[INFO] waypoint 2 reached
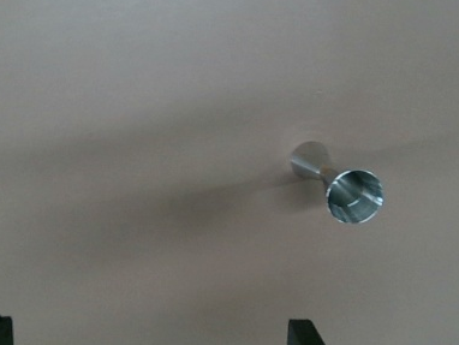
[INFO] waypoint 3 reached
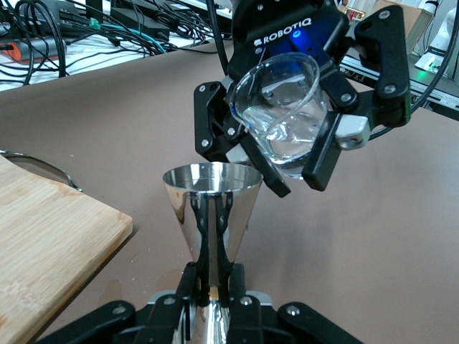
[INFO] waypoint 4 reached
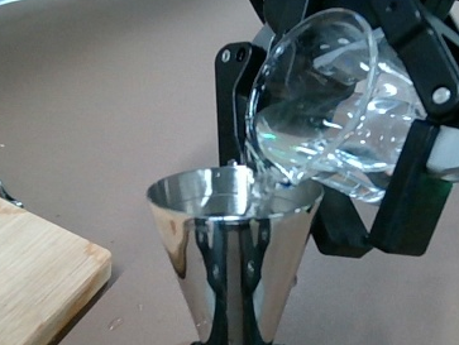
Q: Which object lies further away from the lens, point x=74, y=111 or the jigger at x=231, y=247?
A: point x=74, y=111
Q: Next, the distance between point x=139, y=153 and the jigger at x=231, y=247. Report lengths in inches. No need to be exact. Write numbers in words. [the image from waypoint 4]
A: ten inches
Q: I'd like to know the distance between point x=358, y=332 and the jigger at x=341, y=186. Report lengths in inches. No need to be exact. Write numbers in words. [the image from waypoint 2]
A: ten inches
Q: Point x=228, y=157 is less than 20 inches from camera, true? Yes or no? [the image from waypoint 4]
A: yes
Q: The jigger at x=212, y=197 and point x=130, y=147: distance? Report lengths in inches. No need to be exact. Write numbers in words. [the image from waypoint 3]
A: eleven inches
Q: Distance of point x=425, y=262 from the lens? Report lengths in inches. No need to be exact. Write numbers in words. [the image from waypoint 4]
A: thirteen inches
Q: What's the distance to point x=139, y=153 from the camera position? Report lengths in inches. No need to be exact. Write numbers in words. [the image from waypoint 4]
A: fourteen inches
